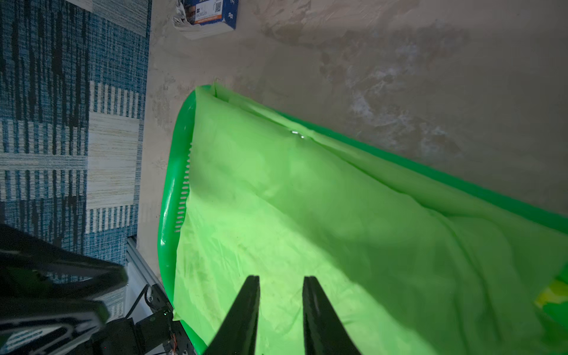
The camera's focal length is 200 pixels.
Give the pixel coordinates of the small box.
(210, 12)
